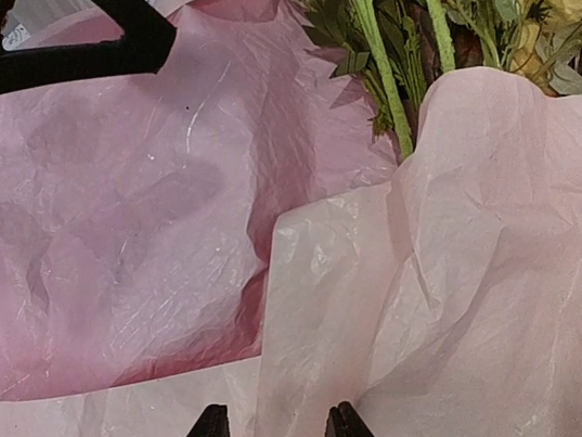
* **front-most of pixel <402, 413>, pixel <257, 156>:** pixel <402, 413>
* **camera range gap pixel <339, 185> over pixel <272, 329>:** 37 mm
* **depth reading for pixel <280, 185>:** 196 mm
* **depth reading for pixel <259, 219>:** 187 mm
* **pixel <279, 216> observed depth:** 171 mm
